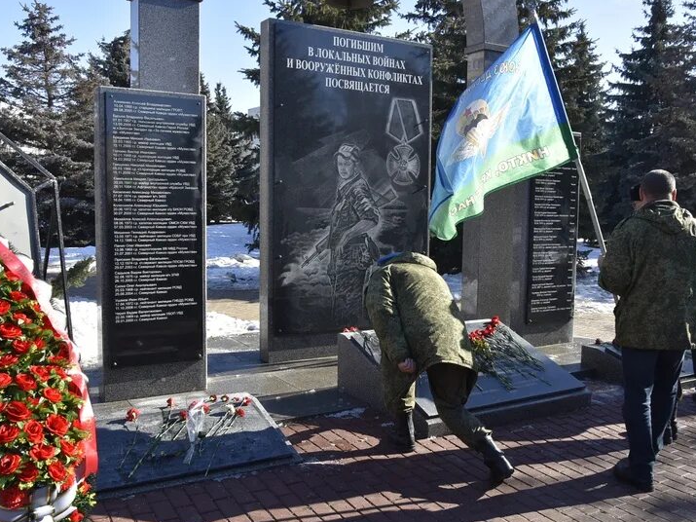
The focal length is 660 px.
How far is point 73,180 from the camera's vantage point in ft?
63.6

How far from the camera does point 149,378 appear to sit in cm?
606

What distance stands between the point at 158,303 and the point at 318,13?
1014cm

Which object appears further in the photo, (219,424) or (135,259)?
(135,259)

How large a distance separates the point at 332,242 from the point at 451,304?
3.35m

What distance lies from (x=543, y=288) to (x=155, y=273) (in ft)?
15.8

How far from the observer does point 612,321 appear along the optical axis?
36.7ft

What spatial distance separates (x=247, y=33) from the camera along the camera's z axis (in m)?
15.7

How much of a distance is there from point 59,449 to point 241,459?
5.76 ft

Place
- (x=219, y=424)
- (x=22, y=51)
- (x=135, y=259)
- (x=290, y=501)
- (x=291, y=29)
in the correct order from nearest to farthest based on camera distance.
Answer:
(x=290, y=501), (x=219, y=424), (x=135, y=259), (x=291, y=29), (x=22, y=51)

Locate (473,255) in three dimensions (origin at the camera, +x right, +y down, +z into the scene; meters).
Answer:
(1.63, -0.07, 8.44)

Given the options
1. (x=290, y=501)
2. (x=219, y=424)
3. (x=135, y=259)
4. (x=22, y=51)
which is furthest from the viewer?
(x=22, y=51)

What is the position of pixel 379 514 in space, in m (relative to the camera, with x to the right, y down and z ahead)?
(0.19, 1.52, 3.97)

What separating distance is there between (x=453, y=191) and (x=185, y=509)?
3.75m

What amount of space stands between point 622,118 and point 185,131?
1009 inches

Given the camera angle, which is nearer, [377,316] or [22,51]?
[377,316]

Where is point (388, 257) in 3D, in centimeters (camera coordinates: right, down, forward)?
(28, -2, 453)

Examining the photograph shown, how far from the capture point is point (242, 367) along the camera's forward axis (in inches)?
285

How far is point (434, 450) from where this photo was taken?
4969mm

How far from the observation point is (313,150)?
738cm

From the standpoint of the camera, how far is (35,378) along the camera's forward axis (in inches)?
117

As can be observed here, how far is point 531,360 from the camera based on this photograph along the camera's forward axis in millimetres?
6120

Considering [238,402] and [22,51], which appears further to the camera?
[22,51]
